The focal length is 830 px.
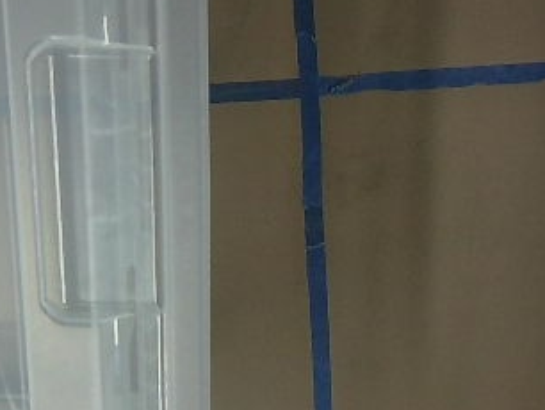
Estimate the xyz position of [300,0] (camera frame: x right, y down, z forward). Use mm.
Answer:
(14, -101, 417)

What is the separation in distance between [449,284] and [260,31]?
0.17m

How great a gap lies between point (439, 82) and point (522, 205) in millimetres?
80

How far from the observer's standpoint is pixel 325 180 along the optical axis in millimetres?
436

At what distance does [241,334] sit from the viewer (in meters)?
0.45

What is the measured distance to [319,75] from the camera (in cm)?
42.5

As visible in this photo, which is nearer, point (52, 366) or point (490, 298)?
point (52, 366)

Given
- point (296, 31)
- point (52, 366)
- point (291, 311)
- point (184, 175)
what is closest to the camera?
point (184, 175)

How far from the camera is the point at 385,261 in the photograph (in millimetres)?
446

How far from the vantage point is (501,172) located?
0.44m

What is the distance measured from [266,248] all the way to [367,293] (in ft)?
0.20

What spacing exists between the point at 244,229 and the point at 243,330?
5.7 centimetres

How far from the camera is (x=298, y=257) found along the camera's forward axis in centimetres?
44.4

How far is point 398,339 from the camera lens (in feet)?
1.49

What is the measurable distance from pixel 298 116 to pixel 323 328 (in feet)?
0.38

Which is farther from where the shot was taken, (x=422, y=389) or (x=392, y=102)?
(x=422, y=389)

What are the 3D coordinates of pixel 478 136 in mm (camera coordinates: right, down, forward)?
(107, -35, 432)

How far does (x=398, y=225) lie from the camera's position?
17.38 inches

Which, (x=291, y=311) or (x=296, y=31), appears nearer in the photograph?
(x=296, y=31)

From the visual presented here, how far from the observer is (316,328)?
0.45m

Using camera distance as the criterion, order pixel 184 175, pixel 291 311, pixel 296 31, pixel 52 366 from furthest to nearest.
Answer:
pixel 291 311
pixel 296 31
pixel 52 366
pixel 184 175

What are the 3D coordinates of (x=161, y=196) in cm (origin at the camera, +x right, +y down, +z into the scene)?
(-3.2, -0.2, 24.0)

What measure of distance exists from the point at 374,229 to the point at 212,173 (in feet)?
0.30
